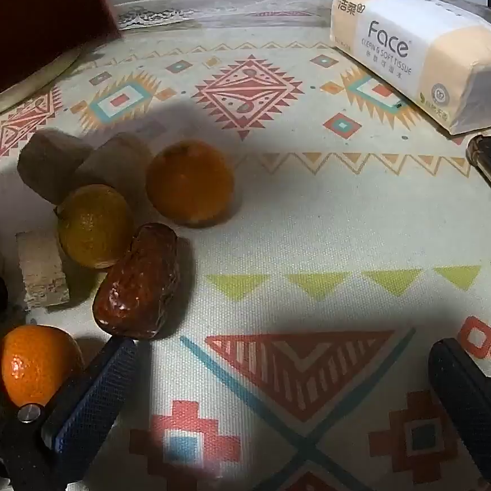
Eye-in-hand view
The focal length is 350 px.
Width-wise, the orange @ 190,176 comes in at 3.4 centimeters.
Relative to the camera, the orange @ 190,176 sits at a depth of 12.4 centimeters.
